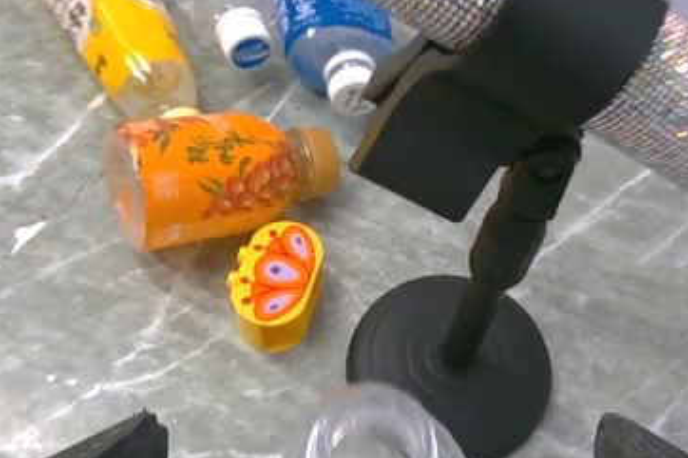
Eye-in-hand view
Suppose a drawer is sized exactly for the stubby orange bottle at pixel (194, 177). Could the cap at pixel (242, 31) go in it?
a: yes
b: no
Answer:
a
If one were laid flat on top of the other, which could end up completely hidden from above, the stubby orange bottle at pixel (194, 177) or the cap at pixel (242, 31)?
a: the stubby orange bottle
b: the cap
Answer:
b
